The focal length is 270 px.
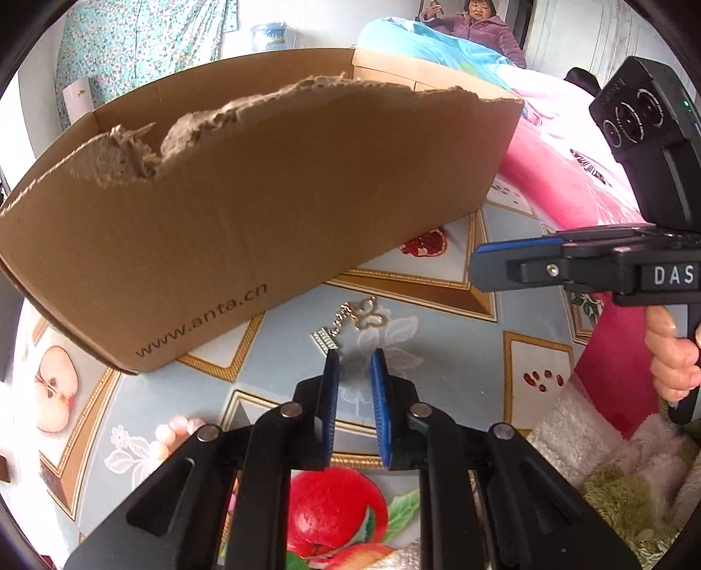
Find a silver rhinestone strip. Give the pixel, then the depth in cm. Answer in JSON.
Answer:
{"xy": [323, 337], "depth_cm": 13.7}

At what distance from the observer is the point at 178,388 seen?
111 mm

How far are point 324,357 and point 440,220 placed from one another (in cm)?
12.9

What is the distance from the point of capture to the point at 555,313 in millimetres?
160

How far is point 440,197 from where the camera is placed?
0.532ft

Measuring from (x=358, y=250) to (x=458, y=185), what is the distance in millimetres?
86

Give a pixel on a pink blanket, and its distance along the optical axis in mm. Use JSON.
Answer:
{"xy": [565, 175], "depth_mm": 260}

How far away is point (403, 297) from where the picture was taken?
156 millimetres

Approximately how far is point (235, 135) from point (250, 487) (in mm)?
92

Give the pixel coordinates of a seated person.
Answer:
[482, 26]

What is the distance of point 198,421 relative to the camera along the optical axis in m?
0.102

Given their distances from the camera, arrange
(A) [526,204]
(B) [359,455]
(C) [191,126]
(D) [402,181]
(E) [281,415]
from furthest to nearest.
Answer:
(A) [526,204], (D) [402,181], (B) [359,455], (E) [281,415], (C) [191,126]

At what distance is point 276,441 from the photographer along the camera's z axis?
0.064m

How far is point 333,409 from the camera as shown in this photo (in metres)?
0.086

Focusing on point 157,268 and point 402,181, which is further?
point 402,181

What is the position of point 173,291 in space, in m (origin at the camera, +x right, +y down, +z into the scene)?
(-0.070, -0.002, 0.089)

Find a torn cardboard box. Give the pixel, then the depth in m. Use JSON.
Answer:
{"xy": [262, 210], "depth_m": 0.091}

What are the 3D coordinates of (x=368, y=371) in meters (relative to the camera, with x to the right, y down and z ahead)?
(0.009, 0.037, 0.128)

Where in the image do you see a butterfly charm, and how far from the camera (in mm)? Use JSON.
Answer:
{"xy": [366, 316], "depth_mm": 146}

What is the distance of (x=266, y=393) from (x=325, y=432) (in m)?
0.055

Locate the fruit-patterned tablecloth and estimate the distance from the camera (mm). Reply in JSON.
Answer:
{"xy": [443, 364], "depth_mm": 133}

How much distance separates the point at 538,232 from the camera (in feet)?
0.702

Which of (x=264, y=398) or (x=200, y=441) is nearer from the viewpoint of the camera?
(x=200, y=441)
